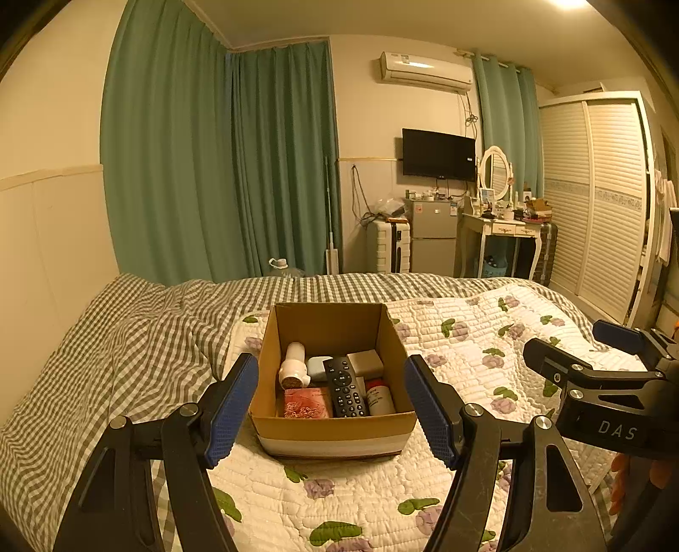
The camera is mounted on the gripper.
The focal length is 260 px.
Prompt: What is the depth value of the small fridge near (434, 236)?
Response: 193.8 cm

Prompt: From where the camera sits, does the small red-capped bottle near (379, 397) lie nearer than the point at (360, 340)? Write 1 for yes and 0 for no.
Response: 1

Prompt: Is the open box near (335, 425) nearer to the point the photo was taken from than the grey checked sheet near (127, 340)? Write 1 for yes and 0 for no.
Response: 1

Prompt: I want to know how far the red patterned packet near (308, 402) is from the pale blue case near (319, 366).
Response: 7.7 cm

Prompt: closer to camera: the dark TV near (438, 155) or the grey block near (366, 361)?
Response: the grey block

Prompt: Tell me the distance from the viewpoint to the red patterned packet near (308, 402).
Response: 34.8 cm

